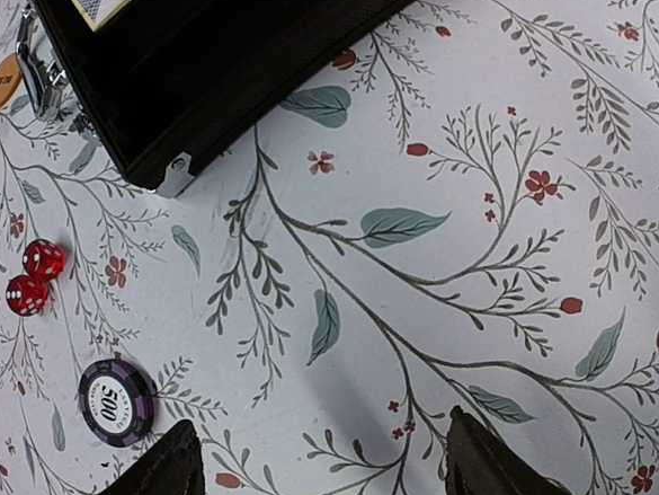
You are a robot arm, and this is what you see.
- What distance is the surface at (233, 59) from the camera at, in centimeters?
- Depth: 15.2 cm.
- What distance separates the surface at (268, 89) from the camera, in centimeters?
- About 14.0 cm from the camera.
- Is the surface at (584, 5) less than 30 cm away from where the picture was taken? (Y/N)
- Y
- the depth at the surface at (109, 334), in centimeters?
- Depth: 15.0 cm.
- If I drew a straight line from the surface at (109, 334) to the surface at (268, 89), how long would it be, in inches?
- Around 5.0 in, point to point.
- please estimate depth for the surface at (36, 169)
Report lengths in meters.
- Maybe 0.173 m.
